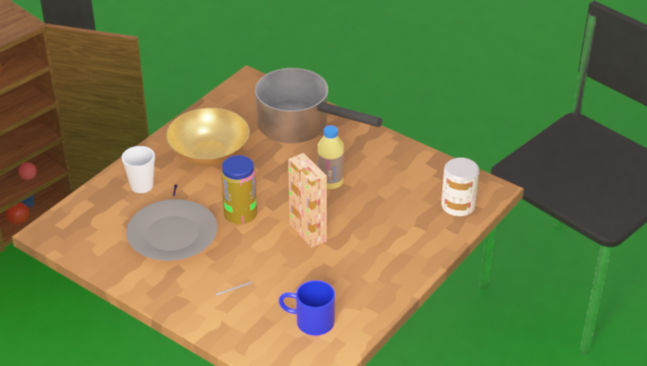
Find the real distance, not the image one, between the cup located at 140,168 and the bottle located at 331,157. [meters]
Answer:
Roughly 0.42 meters.
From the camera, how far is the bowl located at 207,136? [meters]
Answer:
Roughly 2.89 meters.
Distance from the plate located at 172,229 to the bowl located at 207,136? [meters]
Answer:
Roughly 0.32 meters.
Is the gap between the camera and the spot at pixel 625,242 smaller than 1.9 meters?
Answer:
No.
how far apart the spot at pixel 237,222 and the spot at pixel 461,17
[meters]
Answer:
Roughly 2.56 meters.
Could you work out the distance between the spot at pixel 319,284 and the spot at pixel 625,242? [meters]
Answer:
Roughly 1.84 meters.
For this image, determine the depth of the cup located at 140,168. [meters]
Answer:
Roughly 2.69 meters.
